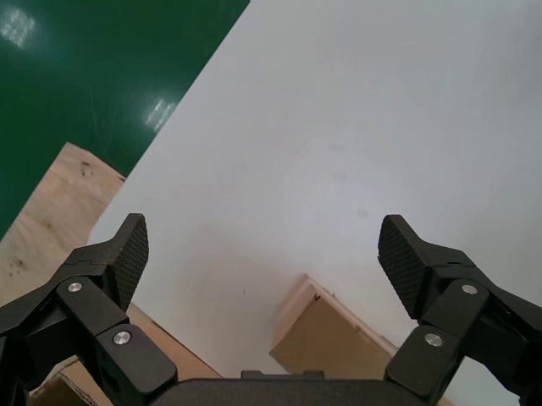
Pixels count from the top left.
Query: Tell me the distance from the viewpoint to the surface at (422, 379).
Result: That's 2.9 inches.
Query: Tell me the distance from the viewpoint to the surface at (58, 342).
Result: That's 3.8 inches.
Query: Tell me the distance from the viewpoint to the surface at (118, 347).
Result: That's 3.1 inches.
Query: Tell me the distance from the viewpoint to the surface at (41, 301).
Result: That's 3.8 inches.
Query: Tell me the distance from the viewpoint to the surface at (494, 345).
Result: That's 4.1 inches.
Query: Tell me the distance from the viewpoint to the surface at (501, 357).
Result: That's 4.1 inches.
